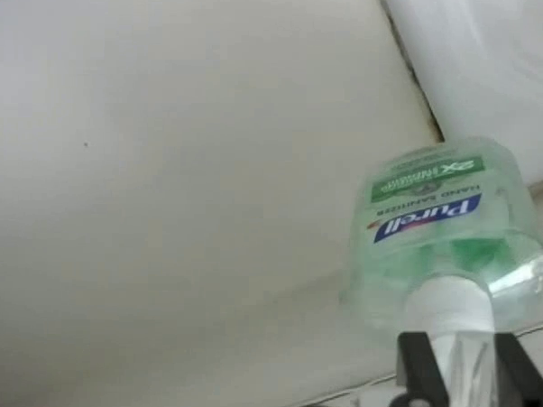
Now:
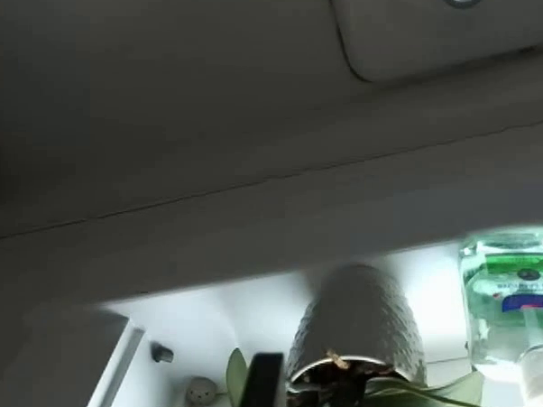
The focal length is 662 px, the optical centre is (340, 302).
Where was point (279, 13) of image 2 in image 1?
[332, 115]
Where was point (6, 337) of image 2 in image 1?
out of view
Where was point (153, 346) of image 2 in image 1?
out of view
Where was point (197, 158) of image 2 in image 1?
[235, 356]
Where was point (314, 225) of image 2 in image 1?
out of view
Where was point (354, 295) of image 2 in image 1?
out of view
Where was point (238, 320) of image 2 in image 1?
out of view
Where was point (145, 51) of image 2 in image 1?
[134, 210]
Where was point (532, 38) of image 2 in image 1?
out of view
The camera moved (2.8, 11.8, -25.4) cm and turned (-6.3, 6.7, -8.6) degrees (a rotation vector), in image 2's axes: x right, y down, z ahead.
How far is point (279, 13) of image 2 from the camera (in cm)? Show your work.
Same point in image 1: (332, 115)
Lens distortion: small
With the camera's turn undone = (332, 115) rotated by (6.3, -6.7, 8.6) degrees = (288, 27)
Shift in y = 27 - 13 = 14 px
Pixels from centre = 27 - 302 = -275 px
Depth = (focal length × move down - pixels from centre × move ahead) / shift = (662 × 11.8 - (-275) × (-25.4)) / 14 = (7811.6 - 6985) / 14 = 826.6 / 14 = 59.0 cm
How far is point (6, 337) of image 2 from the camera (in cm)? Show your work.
Same point in image 1: out of view, so can't triangulate
Depth ≈ 51.8 cm
